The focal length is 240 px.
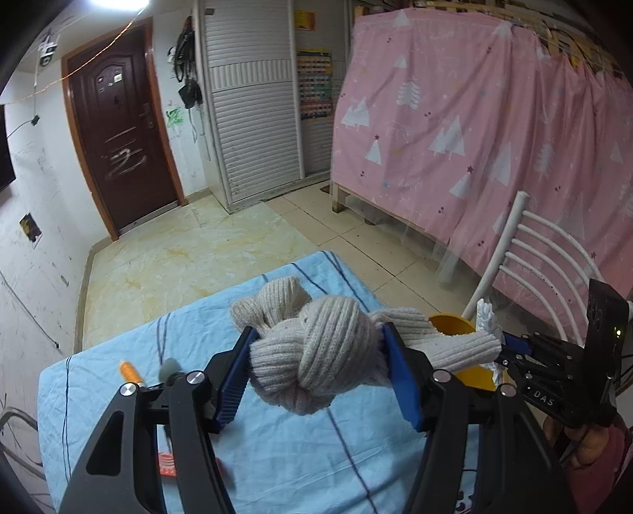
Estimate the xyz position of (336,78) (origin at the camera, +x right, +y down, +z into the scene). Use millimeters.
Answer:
(175, -1766, 1730)

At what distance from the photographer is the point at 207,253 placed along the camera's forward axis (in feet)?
5.14

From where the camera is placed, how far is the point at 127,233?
1867 millimetres

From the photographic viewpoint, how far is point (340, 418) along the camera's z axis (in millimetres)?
195

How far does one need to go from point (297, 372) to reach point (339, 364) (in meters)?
0.02

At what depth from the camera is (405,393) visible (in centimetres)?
7.8

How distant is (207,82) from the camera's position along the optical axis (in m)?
1.16

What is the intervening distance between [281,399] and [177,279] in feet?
5.20

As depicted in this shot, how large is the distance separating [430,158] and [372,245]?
68.3cm

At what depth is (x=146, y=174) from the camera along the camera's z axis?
1763mm

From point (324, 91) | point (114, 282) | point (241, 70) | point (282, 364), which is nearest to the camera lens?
point (282, 364)

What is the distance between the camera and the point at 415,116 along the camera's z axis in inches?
40.71

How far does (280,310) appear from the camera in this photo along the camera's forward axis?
0.12 meters

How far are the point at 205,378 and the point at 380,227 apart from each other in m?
1.69

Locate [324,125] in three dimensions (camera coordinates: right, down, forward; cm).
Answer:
(5.8, -134.7, 198.0)

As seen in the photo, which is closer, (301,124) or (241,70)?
(241,70)

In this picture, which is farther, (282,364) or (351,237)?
(351,237)

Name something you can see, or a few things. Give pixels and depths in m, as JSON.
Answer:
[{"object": "orange tube", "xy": [129, 372], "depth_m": 0.204}, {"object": "bin", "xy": [455, 322], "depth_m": 0.397}, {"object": "knotted beige knit sock", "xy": [321, 356], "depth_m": 0.090}, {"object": "blue-covered table", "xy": [277, 443], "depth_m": 0.178}, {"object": "pink curtain", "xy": [495, 138], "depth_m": 0.762}]
